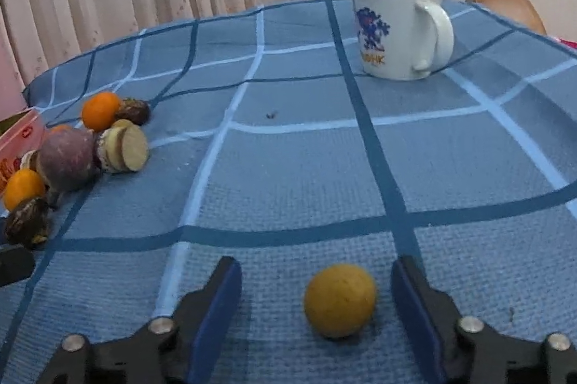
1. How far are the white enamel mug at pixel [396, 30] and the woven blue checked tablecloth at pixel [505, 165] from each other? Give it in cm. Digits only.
16.3
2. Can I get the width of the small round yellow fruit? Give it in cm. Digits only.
2.6
